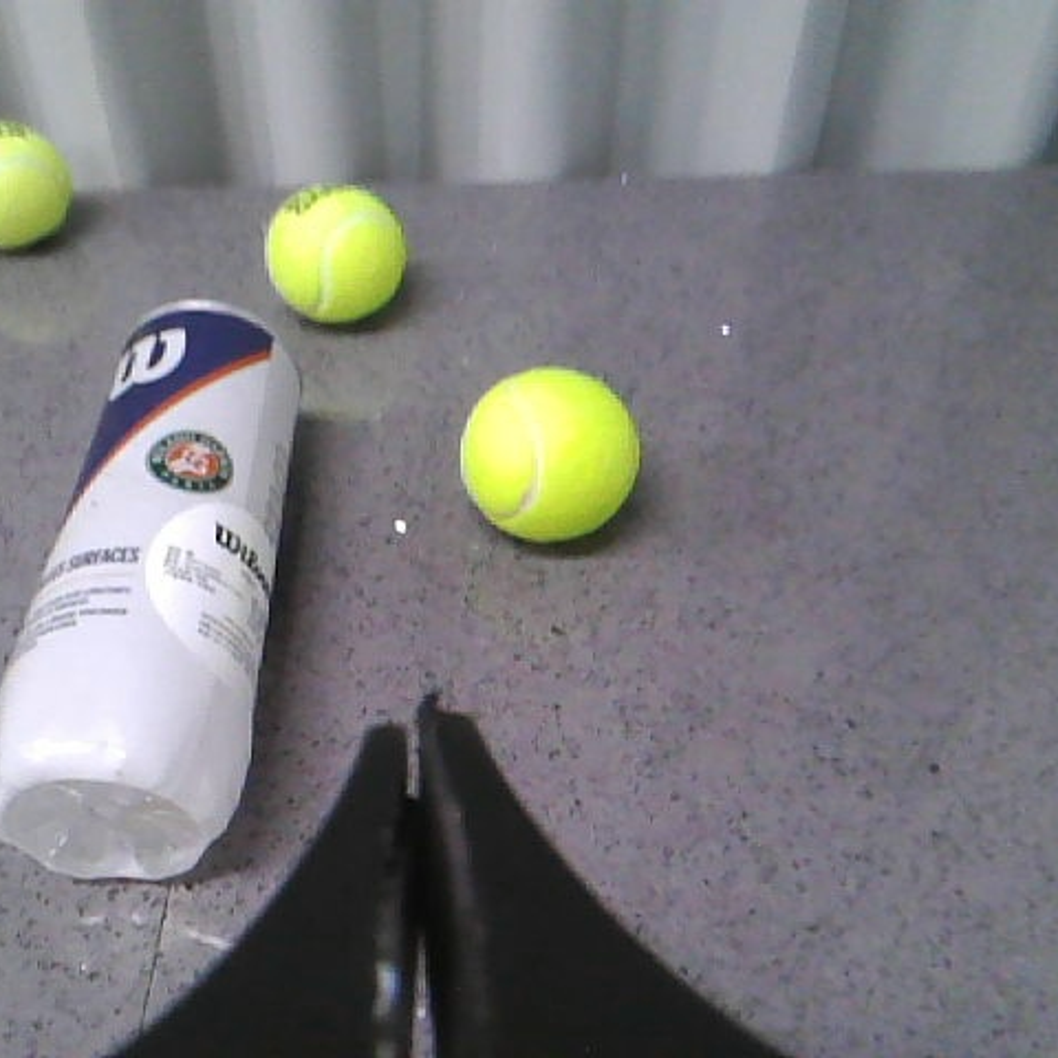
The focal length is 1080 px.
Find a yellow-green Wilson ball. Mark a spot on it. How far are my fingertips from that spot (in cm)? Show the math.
Where the fingertips would meet: pixel (428, 801), depth ≈ 11.7 cm
Yellow-green Wilson ball: pixel (552, 446), depth ≈ 38.6 cm
Forward = object depth - fingertip depth = 38.6 - 11.7 = 26.9 cm
Right of the fingertips ≈ 5.1 cm
Down from the fingertips ≈ -5.2 cm
Distance = √(forward² + right² + down²) = √(26.9² + 5.1² + (-5.2)²) = 27.9 cm
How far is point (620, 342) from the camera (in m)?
0.52
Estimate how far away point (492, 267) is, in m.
0.58
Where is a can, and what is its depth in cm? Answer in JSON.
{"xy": [115, 754], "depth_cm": 28.4}
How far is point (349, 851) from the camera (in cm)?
8.6
